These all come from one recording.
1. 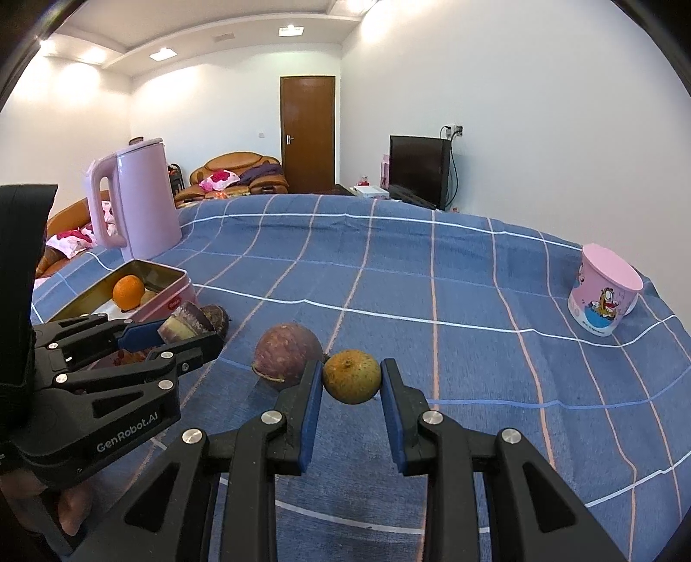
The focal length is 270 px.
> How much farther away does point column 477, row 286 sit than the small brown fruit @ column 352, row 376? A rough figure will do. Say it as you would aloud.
Twenty centimetres.
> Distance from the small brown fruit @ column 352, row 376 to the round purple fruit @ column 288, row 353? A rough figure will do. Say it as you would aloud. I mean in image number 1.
Six centimetres.
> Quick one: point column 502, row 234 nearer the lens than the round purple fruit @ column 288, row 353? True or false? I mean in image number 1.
False.
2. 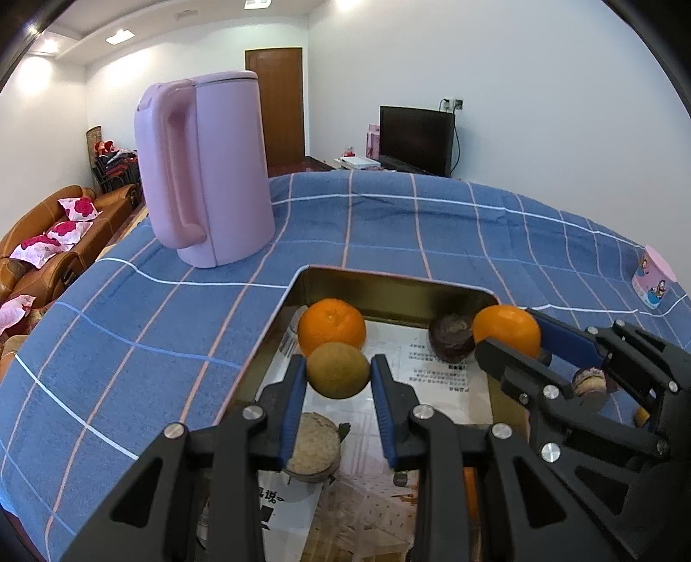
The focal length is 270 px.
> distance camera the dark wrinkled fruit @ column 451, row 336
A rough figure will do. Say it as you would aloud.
Seventeen centimetres.
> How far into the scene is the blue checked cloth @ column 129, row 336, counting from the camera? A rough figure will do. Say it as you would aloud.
Nineteen centimetres.
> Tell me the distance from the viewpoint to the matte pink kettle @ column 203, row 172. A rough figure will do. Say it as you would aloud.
Twenty-one centimetres.
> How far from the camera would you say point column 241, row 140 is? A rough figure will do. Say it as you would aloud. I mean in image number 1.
Three hundred thirty-six centimetres.
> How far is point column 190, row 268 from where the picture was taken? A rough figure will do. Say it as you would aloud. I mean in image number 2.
Twenty-eight centimetres.
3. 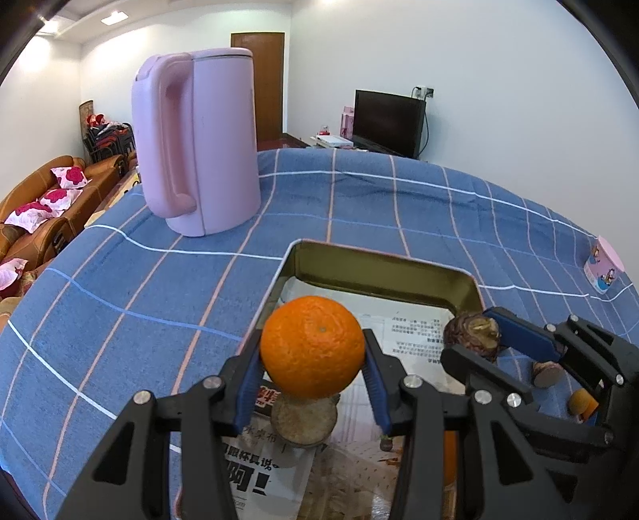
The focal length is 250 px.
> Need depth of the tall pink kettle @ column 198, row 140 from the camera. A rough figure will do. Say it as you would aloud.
Twenty centimetres.
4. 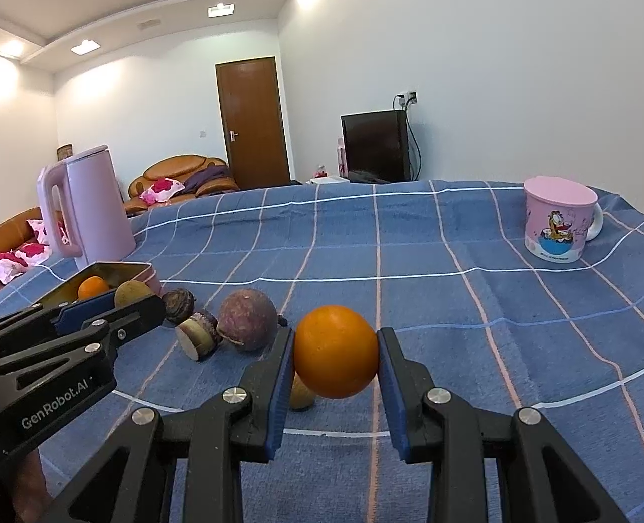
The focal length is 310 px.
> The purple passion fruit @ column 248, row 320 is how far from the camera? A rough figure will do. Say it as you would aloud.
Twenty-two centimetres.
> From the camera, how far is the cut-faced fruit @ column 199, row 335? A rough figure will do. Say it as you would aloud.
Twenty-three centimetres.
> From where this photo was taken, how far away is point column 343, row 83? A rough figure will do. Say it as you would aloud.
Two hundred twenty-six centimetres.
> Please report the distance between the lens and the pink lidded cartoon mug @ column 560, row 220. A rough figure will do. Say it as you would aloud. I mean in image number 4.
Twenty-seven centimetres.
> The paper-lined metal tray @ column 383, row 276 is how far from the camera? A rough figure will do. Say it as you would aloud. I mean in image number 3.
Nineteen centimetres.
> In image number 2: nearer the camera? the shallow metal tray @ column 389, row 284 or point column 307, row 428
Point column 307, row 428.
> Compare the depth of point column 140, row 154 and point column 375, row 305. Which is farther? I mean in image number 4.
Point column 140, row 154.
